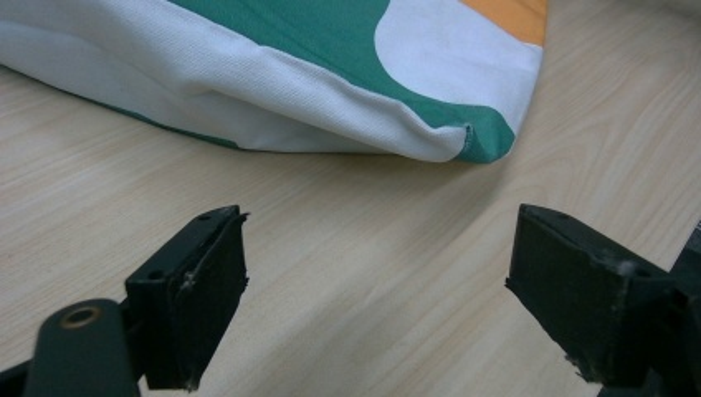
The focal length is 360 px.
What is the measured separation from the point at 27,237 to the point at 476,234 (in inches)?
7.63

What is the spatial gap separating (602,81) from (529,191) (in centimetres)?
13.0

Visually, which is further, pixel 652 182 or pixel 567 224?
pixel 652 182

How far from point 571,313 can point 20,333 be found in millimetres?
172

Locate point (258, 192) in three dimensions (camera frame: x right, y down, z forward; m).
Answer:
(-0.043, -0.003, 0.170)

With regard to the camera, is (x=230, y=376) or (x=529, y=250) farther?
(x=230, y=376)

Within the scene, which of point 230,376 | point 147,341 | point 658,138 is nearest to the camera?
point 147,341

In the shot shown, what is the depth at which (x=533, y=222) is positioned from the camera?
8.6 centimetres

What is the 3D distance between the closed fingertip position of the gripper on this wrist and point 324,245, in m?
0.050

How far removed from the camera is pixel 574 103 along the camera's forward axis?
0.761 ft

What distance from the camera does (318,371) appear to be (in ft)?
0.421

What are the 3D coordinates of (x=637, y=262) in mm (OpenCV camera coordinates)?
(53, 12, 66)

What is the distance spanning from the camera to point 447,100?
7.07 inches

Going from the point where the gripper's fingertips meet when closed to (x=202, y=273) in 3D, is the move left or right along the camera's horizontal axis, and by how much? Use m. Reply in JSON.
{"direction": "left", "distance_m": 0.040}

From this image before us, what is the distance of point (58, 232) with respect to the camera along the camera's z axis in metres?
0.150

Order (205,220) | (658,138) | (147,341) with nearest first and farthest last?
(147,341)
(205,220)
(658,138)

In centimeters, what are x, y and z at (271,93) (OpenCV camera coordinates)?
(-3.2, -4.3, 14.8)

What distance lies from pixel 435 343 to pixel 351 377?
35 mm

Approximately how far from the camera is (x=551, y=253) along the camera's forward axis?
0.080 meters

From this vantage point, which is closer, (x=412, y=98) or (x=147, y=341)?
(x=147, y=341)

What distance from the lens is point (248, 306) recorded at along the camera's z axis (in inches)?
5.47

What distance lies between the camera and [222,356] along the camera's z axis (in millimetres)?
128

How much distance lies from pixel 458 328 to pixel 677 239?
0.128 metres

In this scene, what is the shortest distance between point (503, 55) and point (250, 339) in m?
0.202

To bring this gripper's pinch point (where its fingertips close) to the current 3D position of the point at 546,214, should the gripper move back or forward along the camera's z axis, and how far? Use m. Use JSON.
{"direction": "back", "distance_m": 0.027}

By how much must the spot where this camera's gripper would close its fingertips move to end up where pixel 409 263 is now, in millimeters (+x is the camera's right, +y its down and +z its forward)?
(16, 21, 43)

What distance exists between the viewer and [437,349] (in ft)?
0.448
